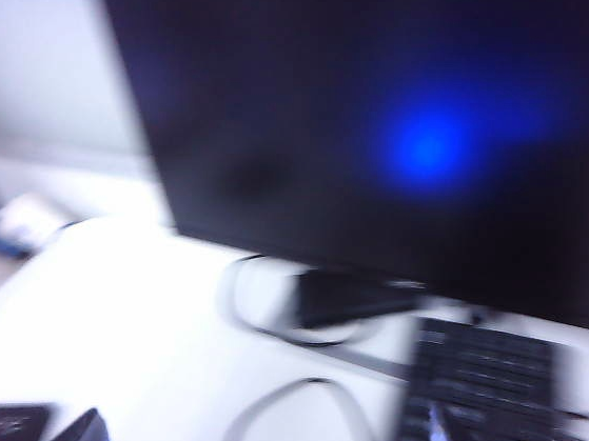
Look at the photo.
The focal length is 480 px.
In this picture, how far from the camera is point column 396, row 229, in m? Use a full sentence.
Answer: Point column 396, row 229 sits 0.411 m from the camera.
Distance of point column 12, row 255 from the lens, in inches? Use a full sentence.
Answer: Along the camera's viewing axis, point column 12, row 255 is 29.9 in out.
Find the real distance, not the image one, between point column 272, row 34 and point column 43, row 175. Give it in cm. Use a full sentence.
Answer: The estimated distance from point column 43, row 175 to point column 272, row 34 is 54.1 cm.
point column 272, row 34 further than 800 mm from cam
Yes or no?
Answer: no
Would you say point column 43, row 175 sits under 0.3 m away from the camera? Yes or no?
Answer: no
